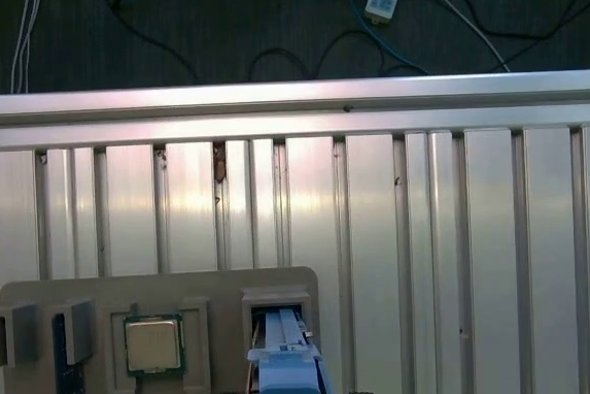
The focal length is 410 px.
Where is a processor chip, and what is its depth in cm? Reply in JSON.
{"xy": [150, 337], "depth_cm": 25.0}
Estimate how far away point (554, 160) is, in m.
0.271
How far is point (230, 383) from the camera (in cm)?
26.1
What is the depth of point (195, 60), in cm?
110.8
